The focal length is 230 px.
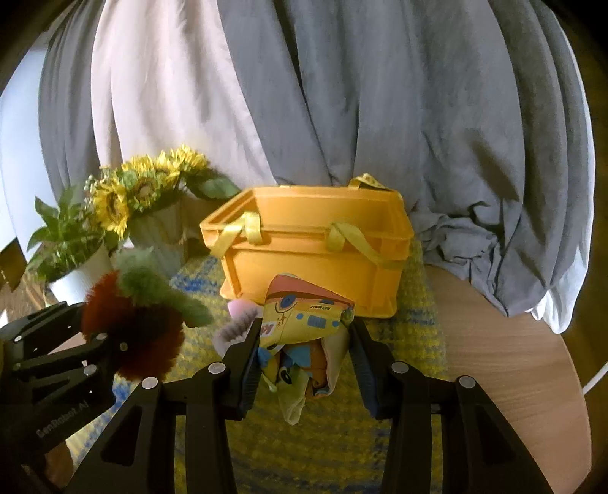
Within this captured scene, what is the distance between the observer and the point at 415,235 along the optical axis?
465 mm

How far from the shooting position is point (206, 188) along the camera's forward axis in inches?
16.36

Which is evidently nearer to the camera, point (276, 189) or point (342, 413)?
point (342, 413)

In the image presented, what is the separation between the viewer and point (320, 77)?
1.004 feet

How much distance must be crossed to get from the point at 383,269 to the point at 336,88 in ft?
1.02

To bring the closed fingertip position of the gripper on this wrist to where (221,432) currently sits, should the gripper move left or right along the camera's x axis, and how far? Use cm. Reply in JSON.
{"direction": "left", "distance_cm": 2.5}

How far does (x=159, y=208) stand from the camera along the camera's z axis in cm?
34.8

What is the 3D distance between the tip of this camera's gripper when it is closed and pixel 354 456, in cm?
17.3

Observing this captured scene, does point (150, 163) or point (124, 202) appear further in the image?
point (150, 163)

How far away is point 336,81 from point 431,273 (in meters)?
0.40

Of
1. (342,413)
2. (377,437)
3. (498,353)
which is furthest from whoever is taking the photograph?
(498,353)

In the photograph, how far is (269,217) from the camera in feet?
1.53

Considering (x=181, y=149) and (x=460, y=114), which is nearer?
(x=460, y=114)

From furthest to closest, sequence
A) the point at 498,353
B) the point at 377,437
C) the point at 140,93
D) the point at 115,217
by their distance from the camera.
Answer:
the point at 140,93
the point at 115,217
the point at 498,353
the point at 377,437

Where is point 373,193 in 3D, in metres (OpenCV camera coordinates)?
(0.119, -0.120, 0.402)

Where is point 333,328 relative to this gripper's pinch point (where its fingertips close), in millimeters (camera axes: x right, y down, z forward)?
(8, -10, -43)

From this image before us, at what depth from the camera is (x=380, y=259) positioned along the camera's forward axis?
26.4 cm

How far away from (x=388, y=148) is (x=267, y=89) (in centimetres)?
23.5

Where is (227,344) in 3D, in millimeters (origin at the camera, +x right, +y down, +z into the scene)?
(-91, 95, 242)

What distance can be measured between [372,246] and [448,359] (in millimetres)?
195

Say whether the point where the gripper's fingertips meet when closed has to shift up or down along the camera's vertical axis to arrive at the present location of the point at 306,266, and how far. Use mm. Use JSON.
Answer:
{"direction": "up", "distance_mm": 27}

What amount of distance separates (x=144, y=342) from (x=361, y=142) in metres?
0.41

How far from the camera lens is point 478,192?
348 mm

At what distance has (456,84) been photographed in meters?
0.24

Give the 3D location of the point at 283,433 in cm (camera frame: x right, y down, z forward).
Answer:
(-2.6, 18.4, 19.9)

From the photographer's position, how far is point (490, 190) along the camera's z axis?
32.8 cm

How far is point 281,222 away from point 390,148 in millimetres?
253
